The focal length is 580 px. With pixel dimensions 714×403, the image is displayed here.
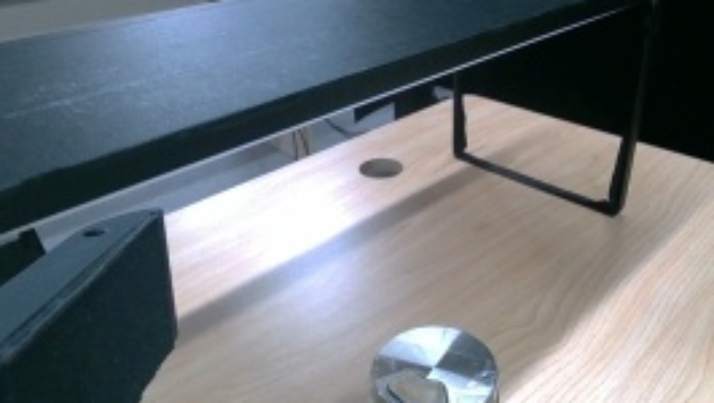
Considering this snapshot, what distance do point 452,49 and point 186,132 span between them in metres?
0.164

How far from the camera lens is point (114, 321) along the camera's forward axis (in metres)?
0.078

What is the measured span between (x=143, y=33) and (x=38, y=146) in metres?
0.182

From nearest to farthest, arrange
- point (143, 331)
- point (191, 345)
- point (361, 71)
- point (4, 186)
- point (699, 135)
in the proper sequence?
1. point (143, 331)
2. point (4, 186)
3. point (361, 71)
4. point (191, 345)
5. point (699, 135)

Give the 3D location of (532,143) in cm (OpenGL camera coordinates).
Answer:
(24.2, 7.9, -78.7)

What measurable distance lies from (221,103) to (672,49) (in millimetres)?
1301

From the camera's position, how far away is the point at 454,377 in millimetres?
290

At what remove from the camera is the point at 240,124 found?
260 mm

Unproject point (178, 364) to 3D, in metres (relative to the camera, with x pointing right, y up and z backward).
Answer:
(-0.144, -0.131, -0.481)

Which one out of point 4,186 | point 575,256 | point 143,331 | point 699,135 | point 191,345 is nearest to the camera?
point 143,331

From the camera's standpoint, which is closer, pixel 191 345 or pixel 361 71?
pixel 361 71

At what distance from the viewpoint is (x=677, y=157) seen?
713 millimetres

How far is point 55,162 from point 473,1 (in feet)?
1.024

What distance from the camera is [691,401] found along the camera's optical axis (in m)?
0.398

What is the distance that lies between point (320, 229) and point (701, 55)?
1.035 meters

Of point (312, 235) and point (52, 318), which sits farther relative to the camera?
point (312, 235)

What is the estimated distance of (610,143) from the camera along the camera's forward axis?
76.4 cm

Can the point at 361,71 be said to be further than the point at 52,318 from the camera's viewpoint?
Yes

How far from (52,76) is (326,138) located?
191.6 centimetres

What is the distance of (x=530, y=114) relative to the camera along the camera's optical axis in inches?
34.24

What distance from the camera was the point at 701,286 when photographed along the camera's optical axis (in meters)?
0.502

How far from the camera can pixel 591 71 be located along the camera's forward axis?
145.3cm

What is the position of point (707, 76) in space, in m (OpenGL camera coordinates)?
(0.763, 0.272, -1.220)
